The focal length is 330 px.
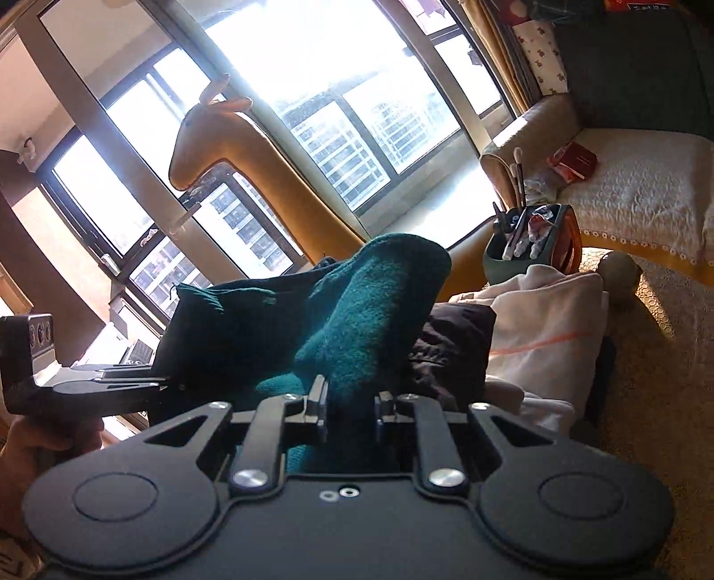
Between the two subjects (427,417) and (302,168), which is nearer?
(427,417)

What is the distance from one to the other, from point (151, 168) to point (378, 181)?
2076 millimetres

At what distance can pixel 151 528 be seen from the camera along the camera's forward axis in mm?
38

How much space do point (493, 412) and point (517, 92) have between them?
4.942 ft

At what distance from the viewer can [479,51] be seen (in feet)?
3.462

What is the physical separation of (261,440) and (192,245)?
93.4 cm

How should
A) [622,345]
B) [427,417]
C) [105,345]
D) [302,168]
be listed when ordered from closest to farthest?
[427,417] < [622,345] < [302,168] < [105,345]

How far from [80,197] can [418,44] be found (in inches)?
91.19

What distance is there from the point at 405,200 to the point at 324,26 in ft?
5.879

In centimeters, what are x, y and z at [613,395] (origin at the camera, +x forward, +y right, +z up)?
(35.1, 37.1, -12.7)

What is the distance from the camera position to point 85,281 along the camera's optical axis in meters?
1.472

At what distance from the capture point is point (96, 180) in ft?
5.509

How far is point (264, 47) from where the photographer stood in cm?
96.7

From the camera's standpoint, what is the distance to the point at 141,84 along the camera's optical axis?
1590 millimetres

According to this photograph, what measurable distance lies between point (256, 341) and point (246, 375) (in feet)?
0.098

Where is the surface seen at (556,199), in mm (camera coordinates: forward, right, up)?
(817, 606, 325)

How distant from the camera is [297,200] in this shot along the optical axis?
72.3 centimetres

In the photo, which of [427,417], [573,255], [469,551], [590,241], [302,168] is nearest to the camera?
[469,551]

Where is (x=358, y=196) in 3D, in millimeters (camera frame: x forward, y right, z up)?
(2557, 32, 894)

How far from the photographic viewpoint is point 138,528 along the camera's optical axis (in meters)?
0.037

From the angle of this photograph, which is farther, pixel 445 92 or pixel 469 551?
pixel 445 92

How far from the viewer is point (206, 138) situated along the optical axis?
60.8cm

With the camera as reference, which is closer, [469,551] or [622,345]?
[469,551]
